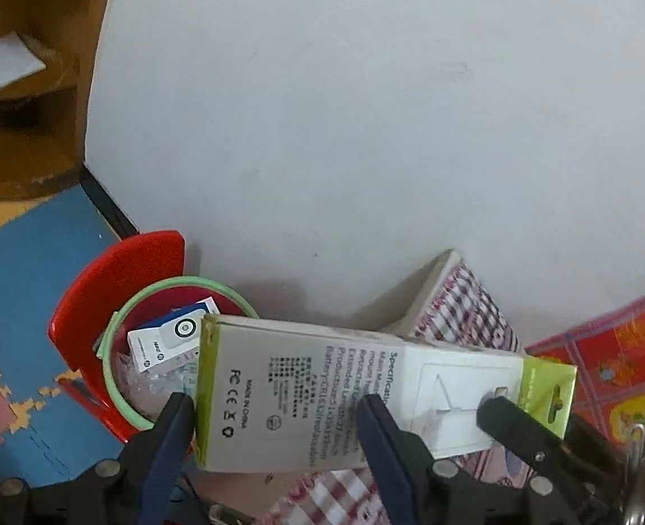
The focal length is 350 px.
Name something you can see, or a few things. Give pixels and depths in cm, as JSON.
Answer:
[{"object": "long white-and-green cardboard selfie-stick box", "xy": [344, 406], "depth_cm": 11.1}]

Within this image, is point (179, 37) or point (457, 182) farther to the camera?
point (179, 37)

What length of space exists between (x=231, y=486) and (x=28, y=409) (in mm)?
649

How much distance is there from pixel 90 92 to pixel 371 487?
98.6 centimetres

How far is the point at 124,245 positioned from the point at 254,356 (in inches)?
18.08

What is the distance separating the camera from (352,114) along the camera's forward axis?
41.9cm

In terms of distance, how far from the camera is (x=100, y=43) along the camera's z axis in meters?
0.56

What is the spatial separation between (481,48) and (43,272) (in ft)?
3.58

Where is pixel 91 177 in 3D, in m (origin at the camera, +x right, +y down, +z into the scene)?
(-0.698, -0.291, 0.878)

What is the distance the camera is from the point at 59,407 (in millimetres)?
624

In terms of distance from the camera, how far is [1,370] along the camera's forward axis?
56.6cm

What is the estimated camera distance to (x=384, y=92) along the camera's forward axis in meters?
0.38

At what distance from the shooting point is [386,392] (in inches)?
4.71

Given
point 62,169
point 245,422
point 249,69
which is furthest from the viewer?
point 62,169

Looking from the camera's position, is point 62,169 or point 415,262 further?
point 62,169

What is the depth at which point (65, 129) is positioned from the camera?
75.7 cm

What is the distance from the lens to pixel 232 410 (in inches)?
3.72

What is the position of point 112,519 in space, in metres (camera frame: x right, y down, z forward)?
(-0.044, 0.054, 0.049)
